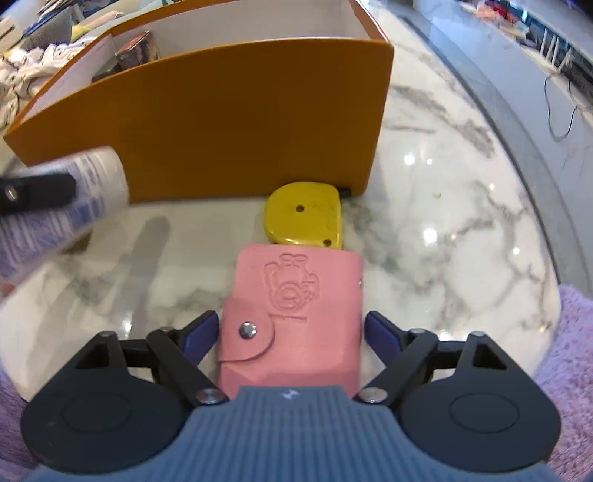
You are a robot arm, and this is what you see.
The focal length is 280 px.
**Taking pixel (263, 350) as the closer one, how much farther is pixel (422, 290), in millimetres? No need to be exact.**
55 mm

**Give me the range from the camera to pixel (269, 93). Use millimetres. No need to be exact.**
117 mm

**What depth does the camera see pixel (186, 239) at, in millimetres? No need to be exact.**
189 mm

